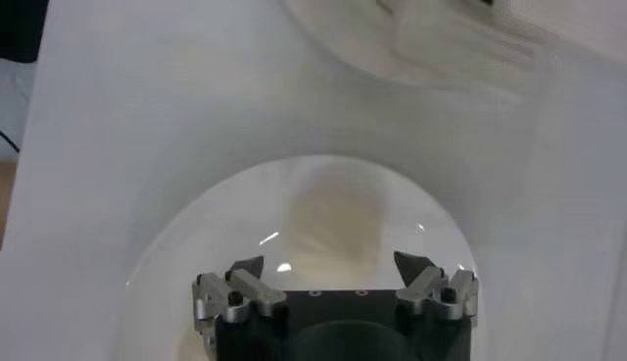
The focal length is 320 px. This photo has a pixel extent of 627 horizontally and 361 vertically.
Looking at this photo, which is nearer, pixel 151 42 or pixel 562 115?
pixel 151 42

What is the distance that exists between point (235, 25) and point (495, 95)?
256 millimetres

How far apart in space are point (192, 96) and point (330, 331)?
206 mm

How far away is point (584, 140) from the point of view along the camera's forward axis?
35.2cm

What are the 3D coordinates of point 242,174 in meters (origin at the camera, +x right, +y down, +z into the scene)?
(-0.054, -0.009, 0.237)

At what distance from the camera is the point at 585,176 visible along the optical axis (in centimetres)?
35.5

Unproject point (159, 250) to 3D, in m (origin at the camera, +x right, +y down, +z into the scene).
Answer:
(-0.116, 0.047, 0.237)

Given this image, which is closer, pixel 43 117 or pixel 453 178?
pixel 43 117

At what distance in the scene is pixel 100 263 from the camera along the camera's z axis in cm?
24.1

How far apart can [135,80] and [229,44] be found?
77 mm

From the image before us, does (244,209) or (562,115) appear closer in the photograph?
(244,209)

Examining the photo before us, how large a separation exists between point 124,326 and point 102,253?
0.056 meters

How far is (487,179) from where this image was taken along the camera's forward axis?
1.064ft

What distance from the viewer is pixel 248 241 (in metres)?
0.259

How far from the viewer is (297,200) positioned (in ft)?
0.860

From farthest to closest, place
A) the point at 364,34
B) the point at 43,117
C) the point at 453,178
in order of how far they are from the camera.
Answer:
the point at 453,178
the point at 364,34
the point at 43,117

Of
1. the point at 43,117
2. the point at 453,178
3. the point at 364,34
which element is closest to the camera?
the point at 43,117

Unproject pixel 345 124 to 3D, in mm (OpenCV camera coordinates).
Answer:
(26, -55, 286)

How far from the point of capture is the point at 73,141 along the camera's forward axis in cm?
23.5

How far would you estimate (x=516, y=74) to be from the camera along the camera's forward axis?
32.8 centimetres

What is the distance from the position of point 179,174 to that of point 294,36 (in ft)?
0.485

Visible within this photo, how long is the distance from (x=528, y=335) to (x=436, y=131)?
244 mm

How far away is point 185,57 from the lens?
252 millimetres
